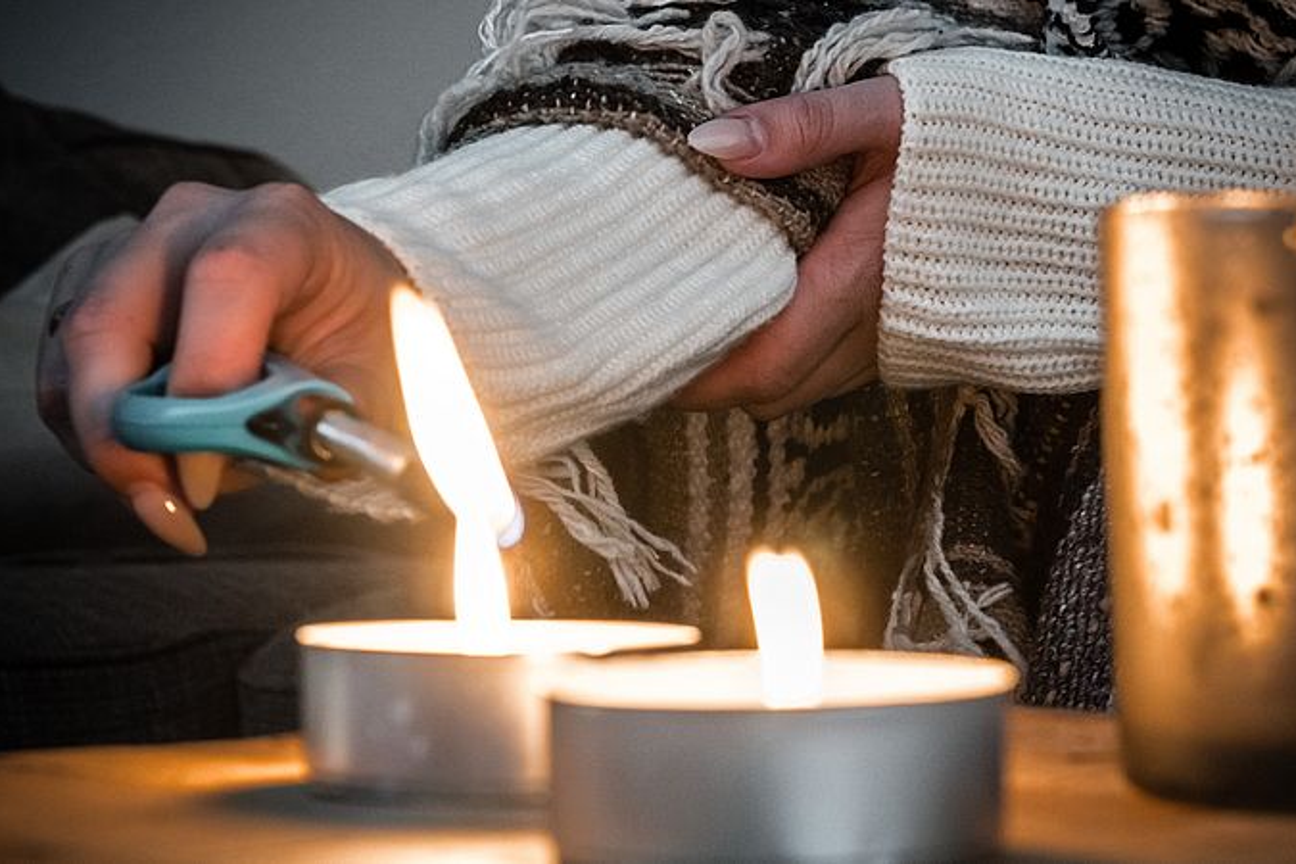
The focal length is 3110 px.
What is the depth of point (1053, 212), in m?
0.774
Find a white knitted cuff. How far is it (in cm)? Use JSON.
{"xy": [1051, 198], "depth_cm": 77.2}
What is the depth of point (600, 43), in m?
0.783
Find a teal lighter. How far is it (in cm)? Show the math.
Location: (279, 429)
Endpoints: (121, 398), (517, 502)
Span in the image = sqrt((517 - 121)^2 + (502 - 398)^2) = 409 px
Actual span: about 6.1 cm
Distance = focal length * actual span / span in the image = 3110 * 6.1 / 409 = 46.4 cm
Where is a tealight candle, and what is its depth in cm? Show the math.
Location: (461, 661)
Endpoints: (438, 312), (438, 795)
Span in the image = 795 - 312 = 483 px
Actual span: about 6.7 cm
Distance = focal length * actual span / span in the image = 3110 * 6.7 / 483 = 43.1 cm
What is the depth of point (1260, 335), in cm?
40.2
